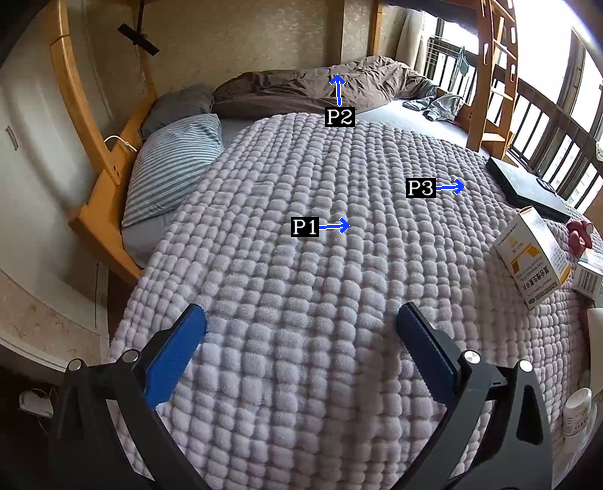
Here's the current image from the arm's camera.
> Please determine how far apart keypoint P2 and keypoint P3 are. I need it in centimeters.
approximately 163.6cm
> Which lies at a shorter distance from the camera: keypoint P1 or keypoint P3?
keypoint P1
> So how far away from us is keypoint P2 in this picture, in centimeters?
approximately 131.3cm
